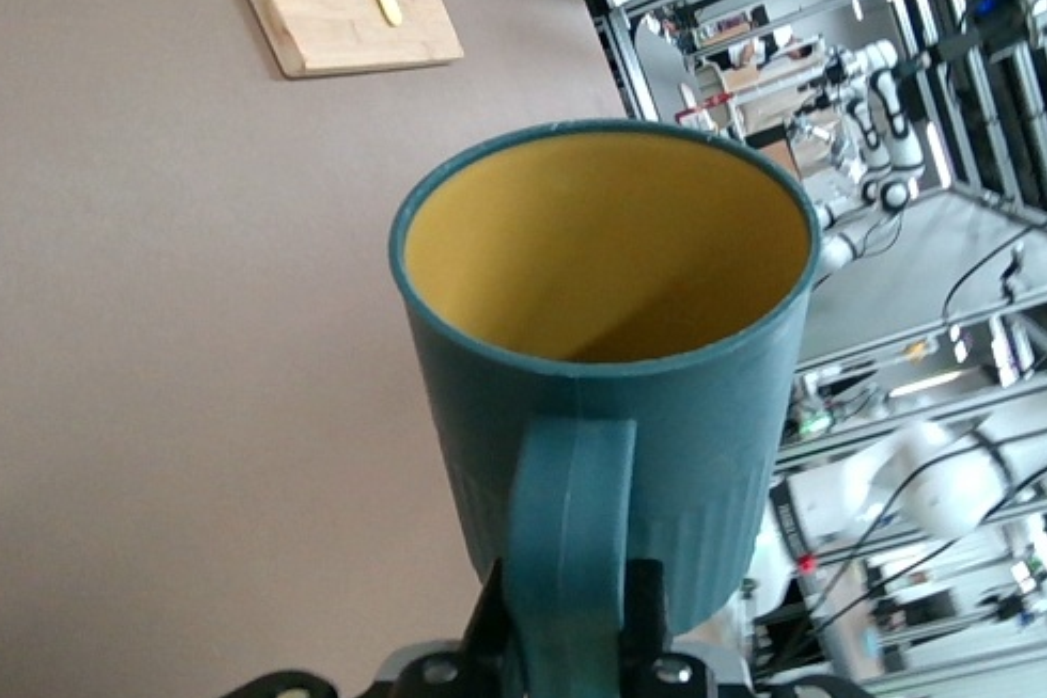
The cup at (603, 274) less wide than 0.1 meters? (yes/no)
Yes.
